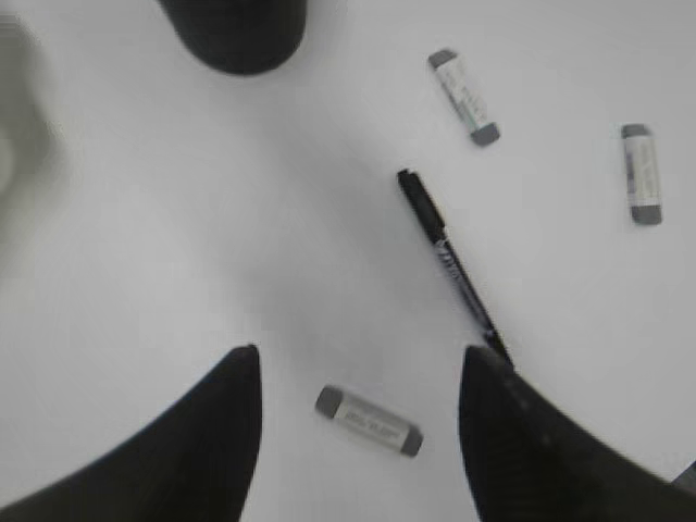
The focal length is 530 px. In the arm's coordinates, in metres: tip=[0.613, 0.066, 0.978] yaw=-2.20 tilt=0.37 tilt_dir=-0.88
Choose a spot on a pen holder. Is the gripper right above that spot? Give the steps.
Pen holder: pixel (240, 37)
Where the gripper would land: (320, 291)
Offset right in the image ≈ -0.042 m
Offset up in the image ≈ 0.129 m
Image right, in the arm's axes = (cos(yaw), sin(yaw)) = (cos(-2.20), sin(-2.20)) = (-0.589, -0.808)
Image up, in the arm's axes = (-sin(yaw), cos(yaw)) = (0.808, -0.589)
Move = offset right × image right + offset up × image up = -0.042 × (-0.589, -0.808) + 0.129 × (0.808, -0.589) = (0.129, -0.042) m
Goal = tip + move = (0.613, 0.066) + (0.129, -0.042) = (0.742, 0.024) m
Distance to move = √(0.129² + (-0.042)²) = 0.136 m
Lined up (within 0.02 m)? 0.136 ≥ 0.02, so no
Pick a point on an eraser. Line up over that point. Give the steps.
Eraser: pixel (363, 418)
Where the gripper would land: (320, 291)
Offset right in the image ≈ 0.026 m
Offset up in the image ≈ -0.074 m
Image right, in the arm's axes = (cos(yaw), sin(yaw)) = (cos(-2.20), sin(-2.20)) = (-0.589, -0.808)
Image up, in the arm's axes = (-sin(yaw), cos(yaw)) = (0.808, -0.589)
Move = offset right × image right + offset up × image up = 0.026 × (-0.589, -0.808) + (-0.074) × (0.808, -0.589) = (-0.075, 0.023) m
Goal = tip + move = (0.613, 0.066) + (-0.075, 0.023) = (0.538, 0.089) m
Distance to move = √((-0.075)² + 0.023²) = 0.078 m
Lined up to begin with (within 0.02 m)? 0.078 ≥ 0.02, so no
